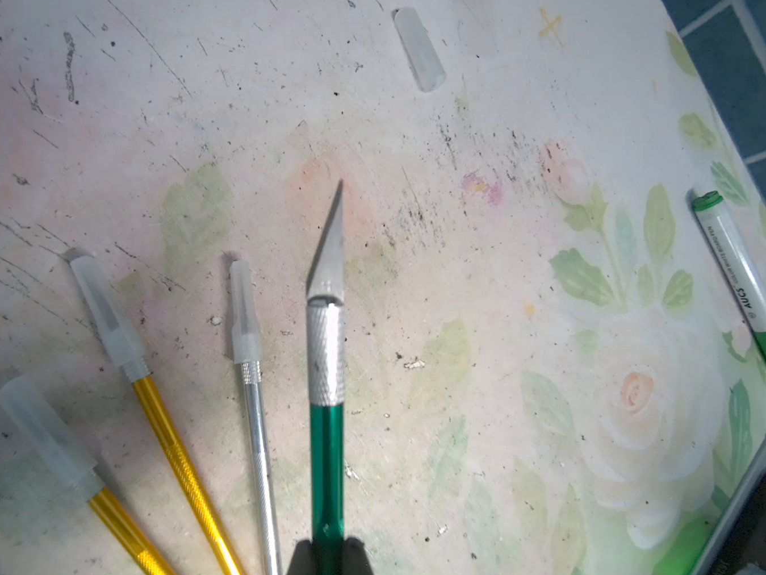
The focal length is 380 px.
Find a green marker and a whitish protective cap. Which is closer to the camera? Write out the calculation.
Green marker: at (712, 213), depth ≈ 25.8 cm
Whitish protective cap: at (20, 398), depth ≈ 13.1 cm
Compare the depths: 13.1 < 25.8
Closer: whitish protective cap
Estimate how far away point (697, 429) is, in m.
0.252
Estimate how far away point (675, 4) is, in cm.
31.1
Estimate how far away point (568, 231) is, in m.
0.229
